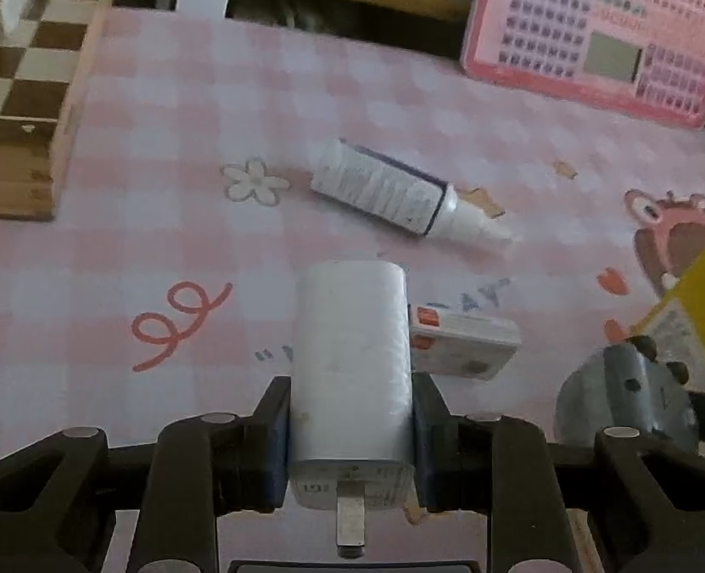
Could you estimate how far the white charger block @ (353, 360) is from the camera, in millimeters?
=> 129
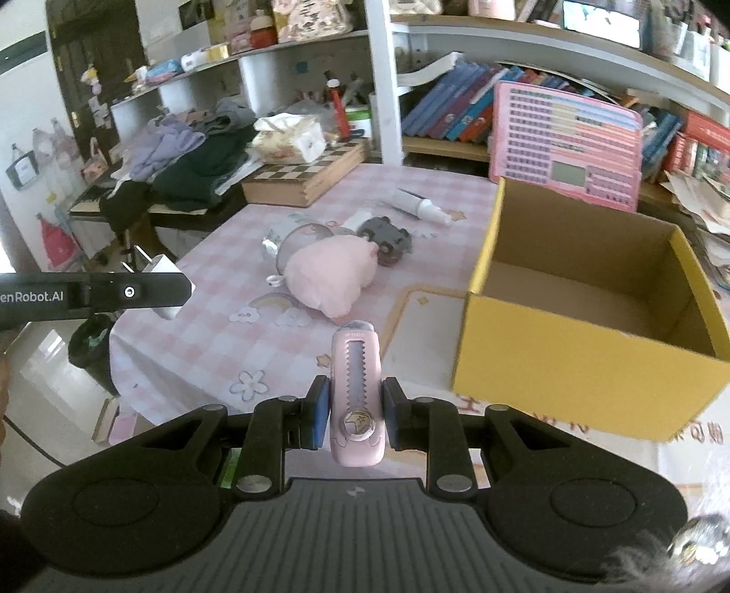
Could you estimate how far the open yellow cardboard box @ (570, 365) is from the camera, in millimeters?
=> 202
